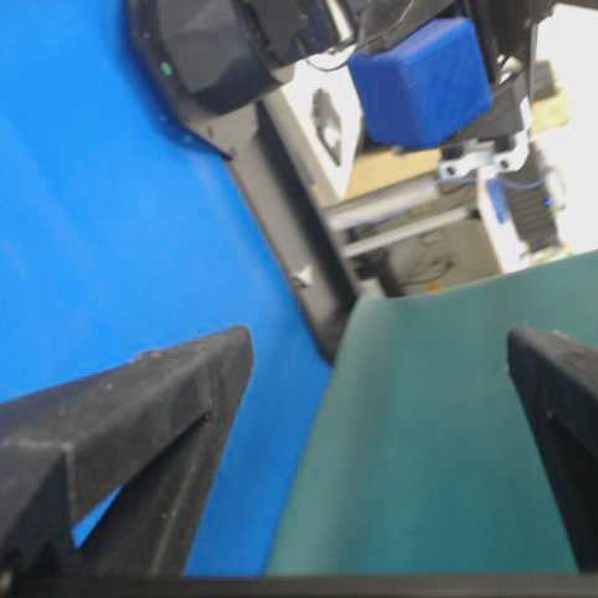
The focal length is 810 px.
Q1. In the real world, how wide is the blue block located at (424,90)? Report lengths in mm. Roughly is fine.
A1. about 53 mm

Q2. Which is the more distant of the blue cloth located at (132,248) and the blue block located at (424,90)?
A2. the blue cloth

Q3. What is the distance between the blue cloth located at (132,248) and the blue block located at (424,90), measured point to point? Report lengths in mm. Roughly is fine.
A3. about 362 mm

